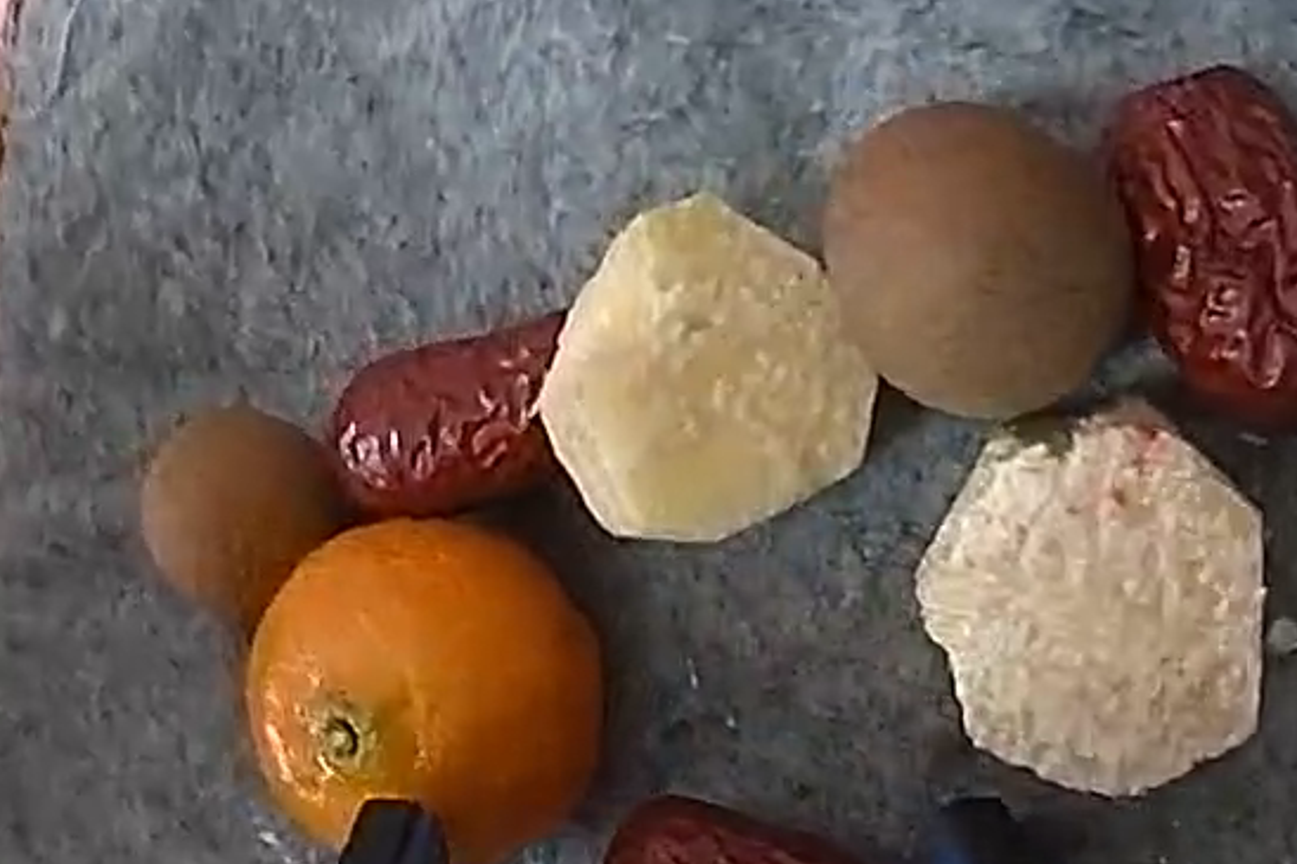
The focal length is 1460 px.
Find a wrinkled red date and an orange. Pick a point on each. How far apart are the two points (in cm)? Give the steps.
Wrinkled red date: at (1253, 244), depth ≈ 10.4 cm
Orange: at (424, 661), depth ≈ 12.2 cm
Gap in the image plane ≈ 7.3 cm
Depth gap = 12.2 - 10.4 = 1.8 cm
Total distance = sqrt(gap in the image plane^2 + depth gap^2) = sqrt(7.3^2 + 1.8^2) = 7.5 cm
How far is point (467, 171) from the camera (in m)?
0.15
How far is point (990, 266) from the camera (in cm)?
10.7
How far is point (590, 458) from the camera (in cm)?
11.7
